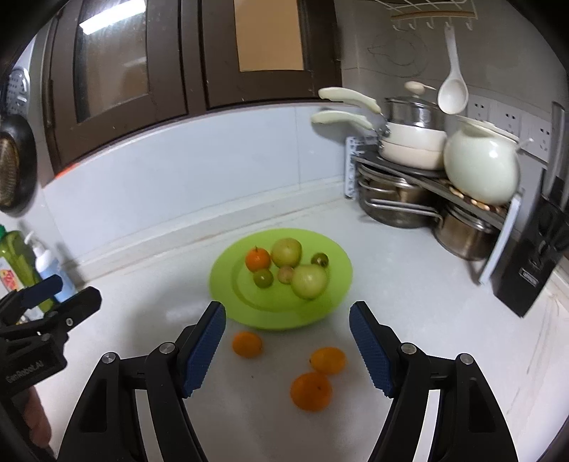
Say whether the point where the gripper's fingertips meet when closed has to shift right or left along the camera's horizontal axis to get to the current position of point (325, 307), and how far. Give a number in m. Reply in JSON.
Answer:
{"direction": "right", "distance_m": 0.047}

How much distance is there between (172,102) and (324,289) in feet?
1.513

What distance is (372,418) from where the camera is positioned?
0.519 ft

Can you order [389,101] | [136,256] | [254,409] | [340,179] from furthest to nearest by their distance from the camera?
1. [340,179]
2. [136,256]
3. [389,101]
4. [254,409]

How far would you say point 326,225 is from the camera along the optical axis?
46.3 cm

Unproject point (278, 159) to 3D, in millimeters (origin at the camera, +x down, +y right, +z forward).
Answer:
(-183, -20, 451)

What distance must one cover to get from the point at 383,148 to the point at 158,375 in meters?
0.490

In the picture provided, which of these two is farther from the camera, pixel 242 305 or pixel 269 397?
pixel 242 305

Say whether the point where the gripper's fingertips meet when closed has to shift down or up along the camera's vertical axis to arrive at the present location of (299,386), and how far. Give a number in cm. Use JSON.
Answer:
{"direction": "down", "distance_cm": 9.8}

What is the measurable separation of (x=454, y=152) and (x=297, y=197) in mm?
352

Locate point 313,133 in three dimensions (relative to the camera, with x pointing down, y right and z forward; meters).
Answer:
(-0.251, 0.058, 0.449)

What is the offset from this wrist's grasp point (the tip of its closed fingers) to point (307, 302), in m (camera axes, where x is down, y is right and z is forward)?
(0.043, 0.025, 0.159)

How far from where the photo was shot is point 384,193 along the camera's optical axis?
0.399 m

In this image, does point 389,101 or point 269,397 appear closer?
point 269,397

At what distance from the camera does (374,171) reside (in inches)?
16.07

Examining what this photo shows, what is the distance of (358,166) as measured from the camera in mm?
457

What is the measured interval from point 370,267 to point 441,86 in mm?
406

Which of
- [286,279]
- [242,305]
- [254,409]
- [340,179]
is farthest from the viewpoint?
[340,179]

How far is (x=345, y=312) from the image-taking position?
0.279 meters

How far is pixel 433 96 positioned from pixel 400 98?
8.3 centimetres

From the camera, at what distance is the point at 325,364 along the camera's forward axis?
0.199 metres

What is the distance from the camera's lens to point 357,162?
0.476 meters

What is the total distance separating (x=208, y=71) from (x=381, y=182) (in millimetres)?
432

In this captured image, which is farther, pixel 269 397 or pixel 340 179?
pixel 340 179

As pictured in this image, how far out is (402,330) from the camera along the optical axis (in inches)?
9.56

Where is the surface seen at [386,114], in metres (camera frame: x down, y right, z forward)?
(-0.276, 0.210, 0.371)

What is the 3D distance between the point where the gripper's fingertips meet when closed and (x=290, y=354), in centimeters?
14.3
